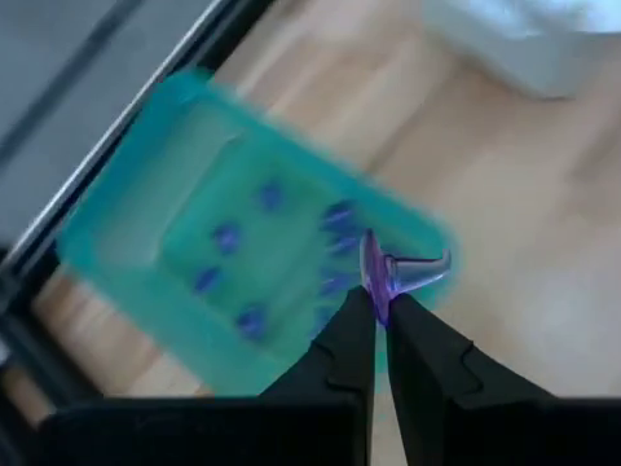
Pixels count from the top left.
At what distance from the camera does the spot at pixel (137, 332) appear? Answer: approximately 0.295 m
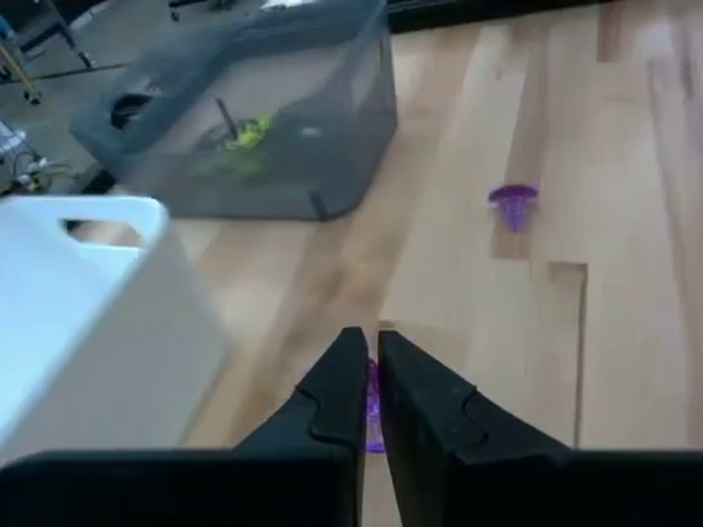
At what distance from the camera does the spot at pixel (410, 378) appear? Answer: approximately 0.080 m
